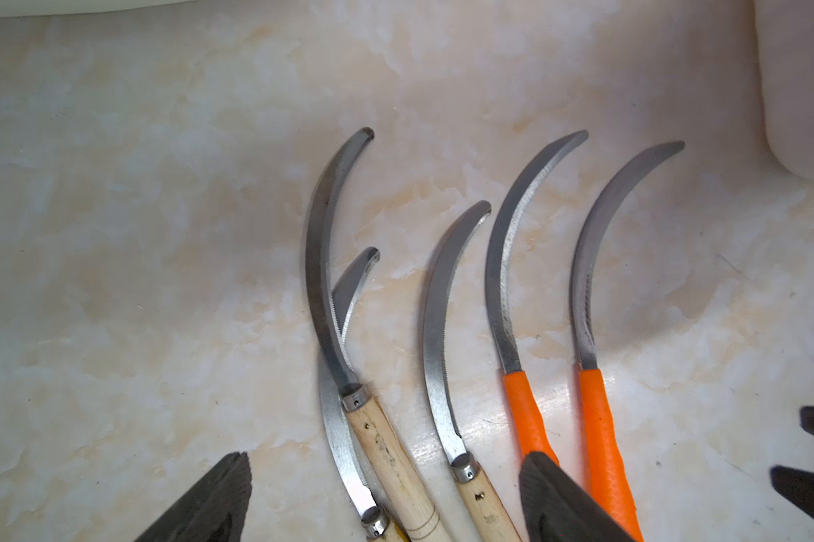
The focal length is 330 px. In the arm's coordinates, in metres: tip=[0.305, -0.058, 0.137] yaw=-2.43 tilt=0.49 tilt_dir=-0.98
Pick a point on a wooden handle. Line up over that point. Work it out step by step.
Wooden handle: at (395, 470)
Going straight down, the gripper lands at: (369, 368)
Offset right in the image ≈ 0.014 m
Offset up in the image ≈ -0.052 m
Image right, in the arm's axes = (cos(yaw), sin(yaw)) = (cos(-2.43), sin(-2.43)) = (-0.757, -0.653)
Image up, in the arm's axes = (-sin(yaw), cos(yaw)) = (0.653, -0.757)
Move = offset right * image right + offset up * image up = 0.014 * (-0.757, -0.653) + (-0.052) * (0.653, -0.757) = (-0.045, 0.030) m
Goal = tip + move = (0.305, -0.058) + (-0.045, 0.030) = (0.260, -0.028) m
Distance to move = sqrt((-0.045)^2 + 0.030^2) = 0.054 m
Already lined up (within 0.02 m)? 0.054 >= 0.02, so no
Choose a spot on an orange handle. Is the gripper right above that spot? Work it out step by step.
Orange handle: at (611, 491)
Going straight down, the gripper lands at: (369, 368)
Offset right in the image ≈ 0.159 m
Offset up in the image ≈ -0.078 m
Image right, in the arm's axes = (cos(yaw), sin(yaw)) = (cos(-2.43), sin(-2.43)) = (-0.757, -0.653)
Image up, in the arm's axes = (-sin(yaw), cos(yaw)) = (0.653, -0.757)
Move = offset right * image right + offset up * image up = 0.159 * (-0.757, -0.653) + (-0.078) * (0.653, -0.757) = (-0.171, -0.045) m
Goal = tip + move = (0.305, -0.058) + (-0.171, -0.045) = (0.134, -0.103) m
Distance to move = sqrt((-0.171)^2 + (-0.045)^2) = 0.177 m
Lined up (within 0.02 m)? 0.177 >= 0.02, so no
